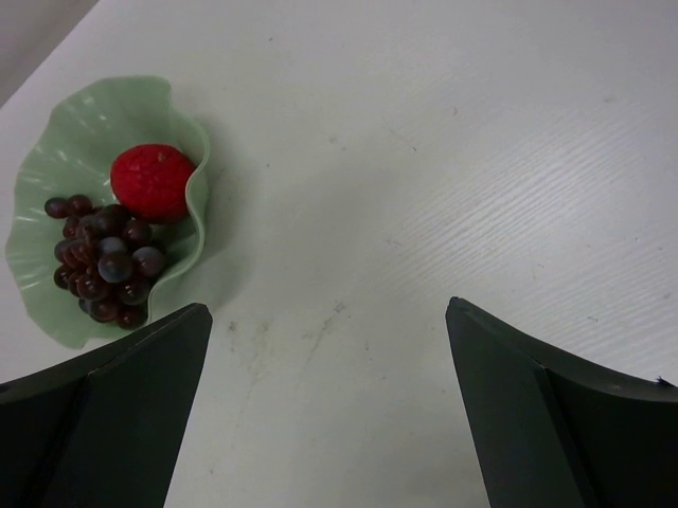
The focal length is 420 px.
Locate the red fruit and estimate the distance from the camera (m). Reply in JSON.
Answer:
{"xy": [152, 181], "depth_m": 0.318}

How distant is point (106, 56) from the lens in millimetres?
457

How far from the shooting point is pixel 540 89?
0.27 m

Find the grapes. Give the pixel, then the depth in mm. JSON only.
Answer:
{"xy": [106, 265], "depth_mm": 306}

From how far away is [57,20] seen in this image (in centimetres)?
50.2

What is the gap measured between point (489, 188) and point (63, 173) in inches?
14.97

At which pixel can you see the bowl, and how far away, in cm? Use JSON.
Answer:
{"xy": [64, 132], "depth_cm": 37.8}

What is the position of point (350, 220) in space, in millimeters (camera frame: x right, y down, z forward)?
(7, -28, 312)

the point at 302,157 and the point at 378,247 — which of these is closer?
the point at 378,247

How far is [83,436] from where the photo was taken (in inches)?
3.11

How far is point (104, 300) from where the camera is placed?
1.038 feet

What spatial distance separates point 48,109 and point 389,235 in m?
0.46

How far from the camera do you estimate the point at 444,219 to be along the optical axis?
28.4 cm

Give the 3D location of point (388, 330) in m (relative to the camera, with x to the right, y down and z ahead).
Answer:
(0.033, 0.050, 0.289)

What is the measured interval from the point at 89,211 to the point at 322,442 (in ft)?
0.96

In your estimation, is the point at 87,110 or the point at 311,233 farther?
the point at 87,110

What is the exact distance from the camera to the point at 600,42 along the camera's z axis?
25.9 centimetres

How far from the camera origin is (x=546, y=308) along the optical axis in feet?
0.83

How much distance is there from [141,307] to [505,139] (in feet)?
0.97

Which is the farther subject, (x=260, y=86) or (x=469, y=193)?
(x=260, y=86)
